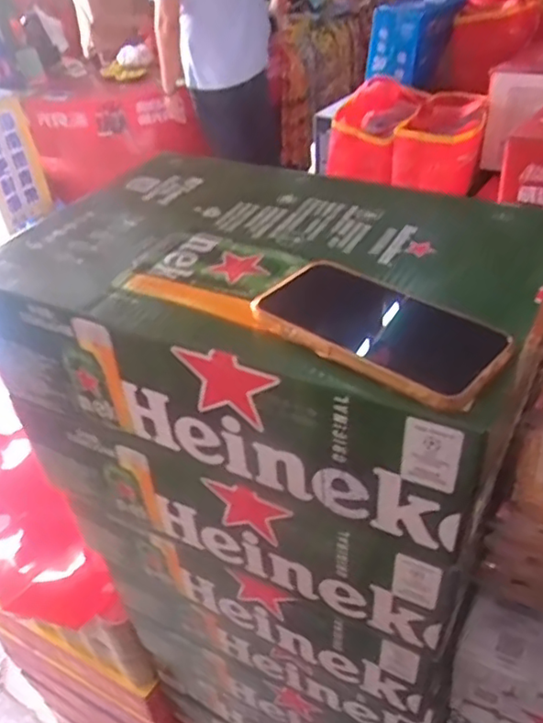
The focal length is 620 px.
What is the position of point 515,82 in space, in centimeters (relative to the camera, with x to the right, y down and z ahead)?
(42.7, -48.9, 110.0)

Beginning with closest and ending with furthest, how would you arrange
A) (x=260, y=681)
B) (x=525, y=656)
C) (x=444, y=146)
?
(x=525, y=656)
(x=260, y=681)
(x=444, y=146)

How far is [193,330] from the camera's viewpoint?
39.9 centimetres

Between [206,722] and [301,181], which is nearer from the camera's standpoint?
[301,181]

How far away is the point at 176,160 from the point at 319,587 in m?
0.422

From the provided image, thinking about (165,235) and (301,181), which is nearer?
(165,235)

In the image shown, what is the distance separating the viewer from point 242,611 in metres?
0.575

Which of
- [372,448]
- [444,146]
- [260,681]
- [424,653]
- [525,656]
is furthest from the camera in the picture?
[444,146]

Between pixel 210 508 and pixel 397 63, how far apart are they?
3.763 ft

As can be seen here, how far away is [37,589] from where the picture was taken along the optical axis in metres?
0.841

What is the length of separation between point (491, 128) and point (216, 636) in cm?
99.0

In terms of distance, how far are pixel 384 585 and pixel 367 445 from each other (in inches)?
5.24

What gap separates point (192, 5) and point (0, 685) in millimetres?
2492

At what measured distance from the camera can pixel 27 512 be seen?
2.977 ft

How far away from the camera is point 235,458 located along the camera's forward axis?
430 millimetres

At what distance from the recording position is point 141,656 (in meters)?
0.891

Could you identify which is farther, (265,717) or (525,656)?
(265,717)

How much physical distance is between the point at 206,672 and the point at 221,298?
0.560 metres

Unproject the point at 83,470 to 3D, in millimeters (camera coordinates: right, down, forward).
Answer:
(-169, 98, 554)

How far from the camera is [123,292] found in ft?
1.451

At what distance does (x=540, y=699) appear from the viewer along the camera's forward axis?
489 millimetres

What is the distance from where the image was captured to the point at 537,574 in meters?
0.473

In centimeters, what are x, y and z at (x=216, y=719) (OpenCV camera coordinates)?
(-8.3, 53.2, 88.7)
